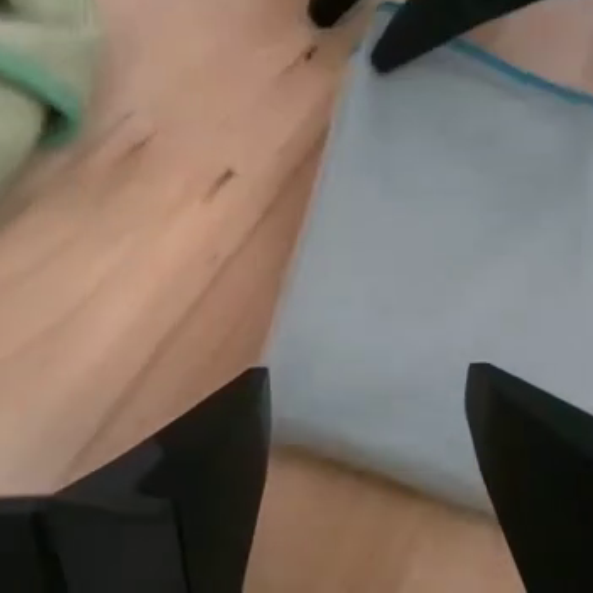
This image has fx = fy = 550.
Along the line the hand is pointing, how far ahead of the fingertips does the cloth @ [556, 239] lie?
9.0cm or so.
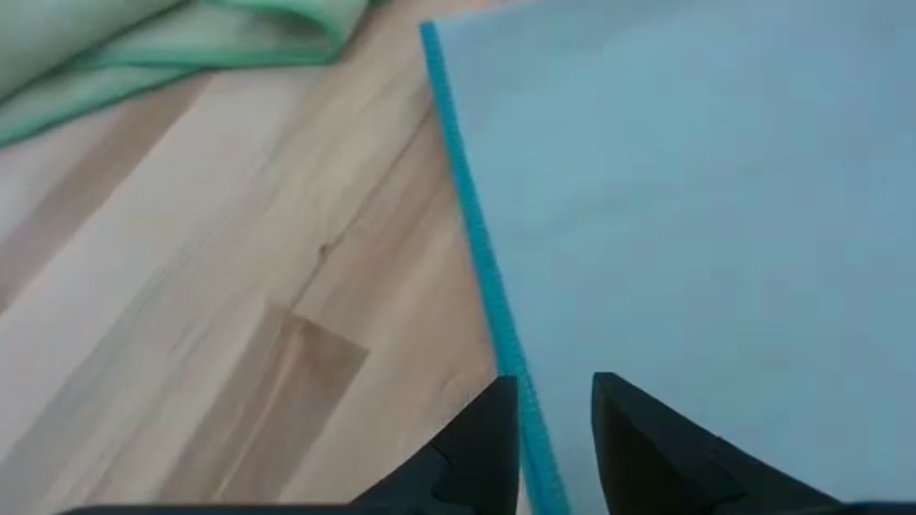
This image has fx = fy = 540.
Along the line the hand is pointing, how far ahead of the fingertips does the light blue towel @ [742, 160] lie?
7.8cm or so.
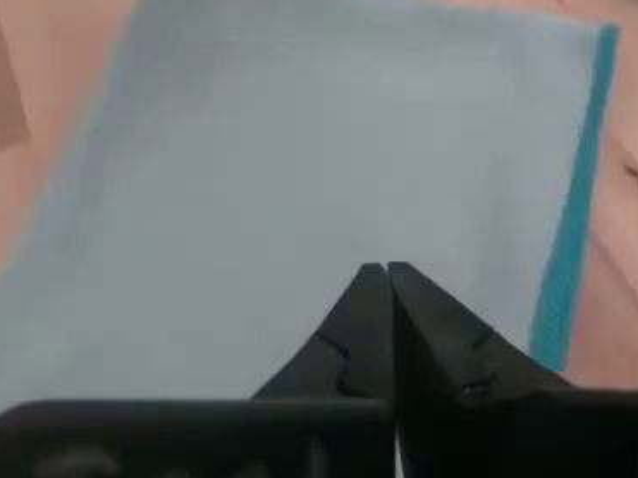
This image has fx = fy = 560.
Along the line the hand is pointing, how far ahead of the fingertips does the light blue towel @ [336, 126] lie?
10.3cm or so.
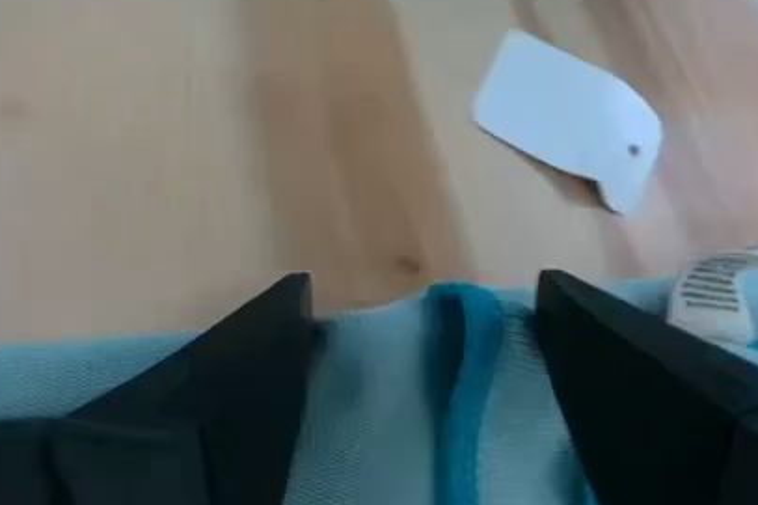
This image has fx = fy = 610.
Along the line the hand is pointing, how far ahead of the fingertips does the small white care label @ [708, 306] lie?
1.2cm or so.
